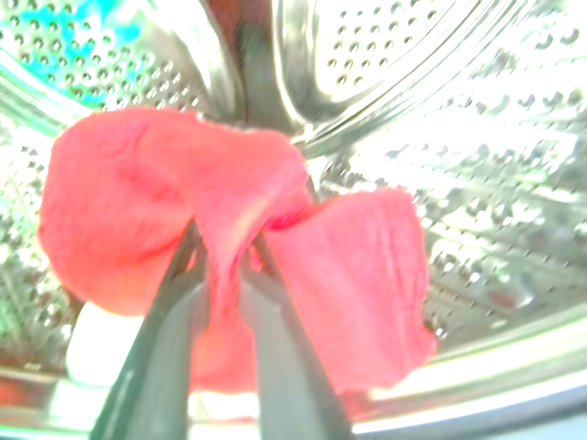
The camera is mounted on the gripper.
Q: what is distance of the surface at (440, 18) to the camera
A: about 35.2 cm
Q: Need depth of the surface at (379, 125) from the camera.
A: about 39.1 cm
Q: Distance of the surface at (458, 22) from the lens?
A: about 35.1 cm
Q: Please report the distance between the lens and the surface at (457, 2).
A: about 34.3 cm
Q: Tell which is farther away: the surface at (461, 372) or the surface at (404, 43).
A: the surface at (404, 43)
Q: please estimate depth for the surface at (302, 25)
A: about 33.5 cm
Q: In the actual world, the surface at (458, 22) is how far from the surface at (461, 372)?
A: about 32.0 cm
